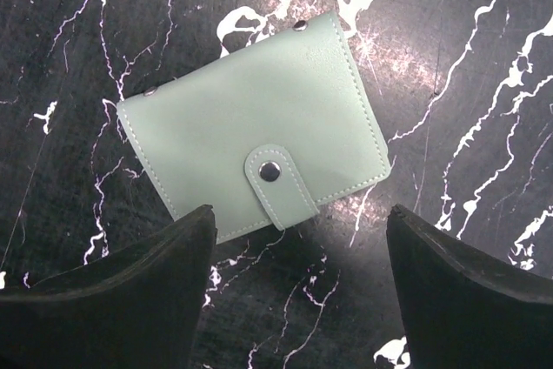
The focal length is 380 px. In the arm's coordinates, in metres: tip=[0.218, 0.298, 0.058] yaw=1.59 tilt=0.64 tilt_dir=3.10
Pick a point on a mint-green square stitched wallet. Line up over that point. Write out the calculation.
Mint-green square stitched wallet: pixel (256, 138)
Going straight down, the gripper lands at: (297, 190)
Error right in the image ≈ -0.018 m
Error up in the image ≈ 0.023 m
Image right, in the arm's axes = (cos(yaw), sin(yaw)) = (cos(1.59), sin(1.59)) = (-0.019, 1.000)
Image up, in the arm's axes = (-sin(yaw), cos(yaw)) = (-1.000, -0.019)
Move = error right × image right + error up × image up = -0.018 × (-0.019, 1.000) + 0.023 × (-1.000, -0.019) = (-0.023, -0.018) m
New position = tip + move = (0.218, 0.298) + (-0.023, -0.018) = (0.195, 0.280) m
Distance to move = √((-0.023)² + (-0.018)²) = 0.029 m
Already lined up (within 0.02 m)? 0.029 ≥ 0.02, so no
